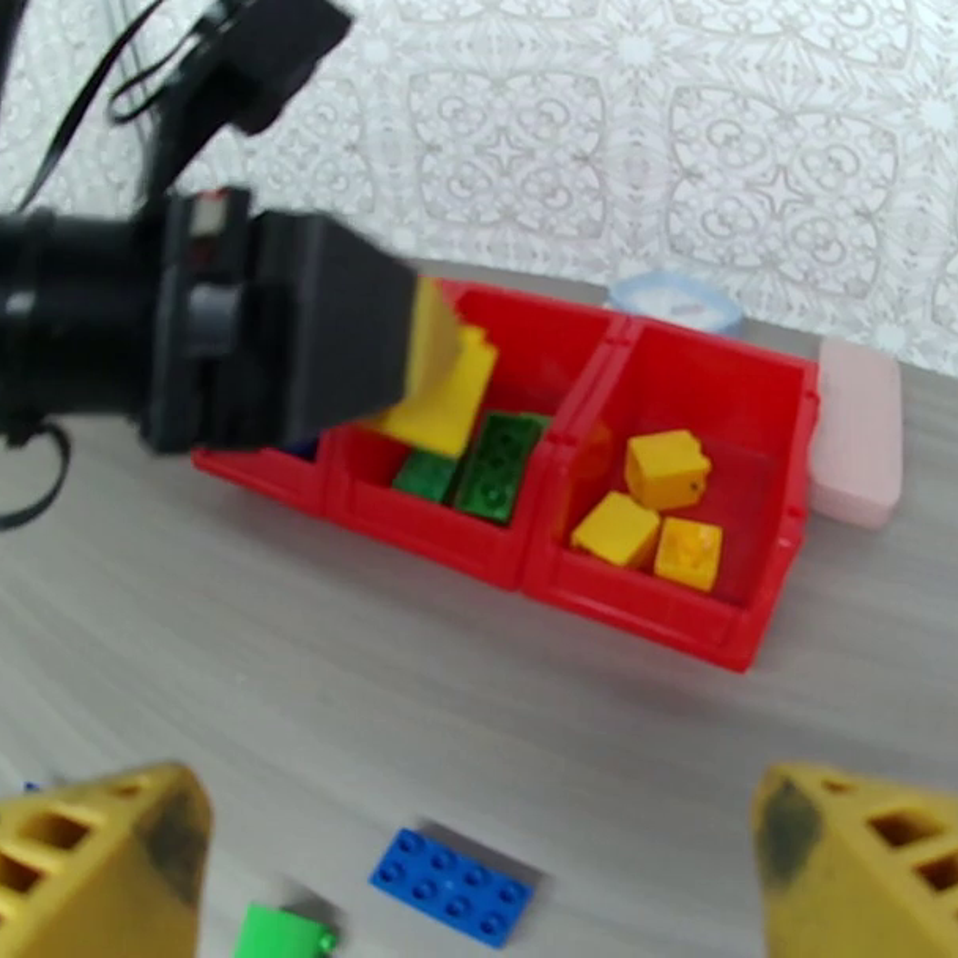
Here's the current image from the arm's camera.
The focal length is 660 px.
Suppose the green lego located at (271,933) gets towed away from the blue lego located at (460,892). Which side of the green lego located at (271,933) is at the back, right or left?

right

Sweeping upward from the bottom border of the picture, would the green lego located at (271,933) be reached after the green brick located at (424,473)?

no

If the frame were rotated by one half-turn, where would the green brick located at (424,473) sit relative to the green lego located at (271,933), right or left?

left

